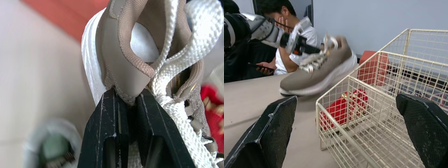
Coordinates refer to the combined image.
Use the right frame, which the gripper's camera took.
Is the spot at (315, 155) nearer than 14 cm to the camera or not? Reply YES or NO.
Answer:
NO.
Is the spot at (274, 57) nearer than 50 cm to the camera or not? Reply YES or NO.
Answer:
NO.
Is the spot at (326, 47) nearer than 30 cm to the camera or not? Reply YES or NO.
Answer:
NO.
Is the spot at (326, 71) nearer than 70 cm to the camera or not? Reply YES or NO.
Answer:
YES.
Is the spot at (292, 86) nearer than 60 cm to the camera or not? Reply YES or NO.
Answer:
YES.
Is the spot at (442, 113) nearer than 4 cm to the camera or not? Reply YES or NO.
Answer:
NO.
